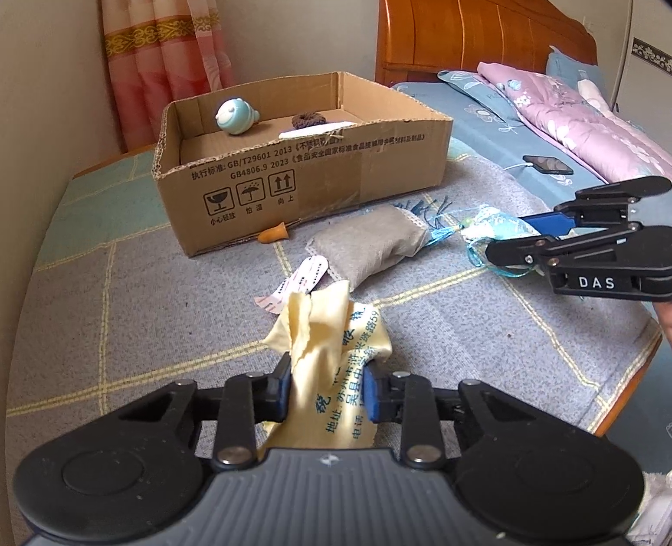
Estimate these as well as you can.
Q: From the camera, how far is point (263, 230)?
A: Maybe 0.253 m.
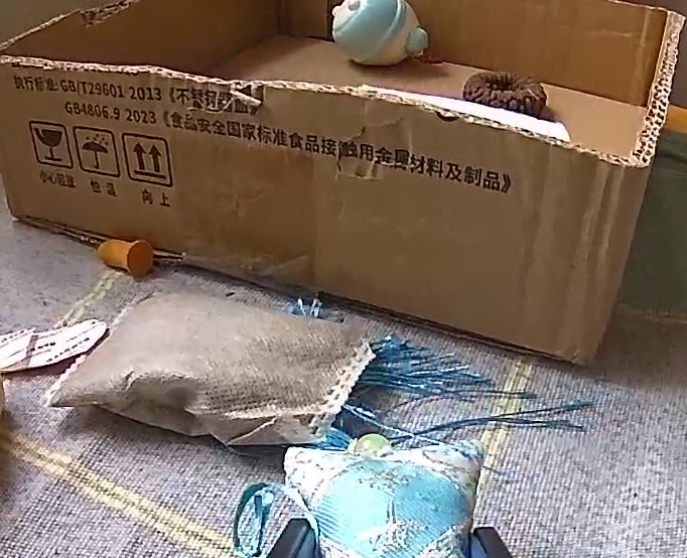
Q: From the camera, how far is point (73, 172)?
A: Maybe 0.279 m.
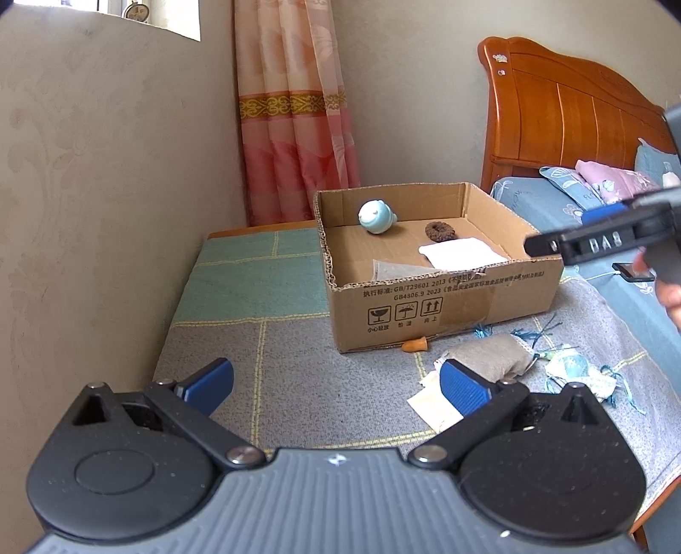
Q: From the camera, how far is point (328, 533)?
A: Maybe 0.040 m.
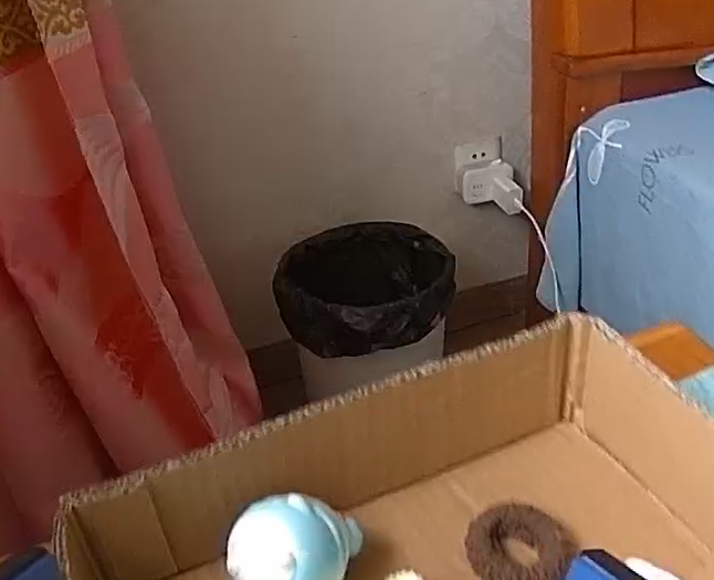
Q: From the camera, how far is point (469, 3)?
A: Maybe 1.187 m.
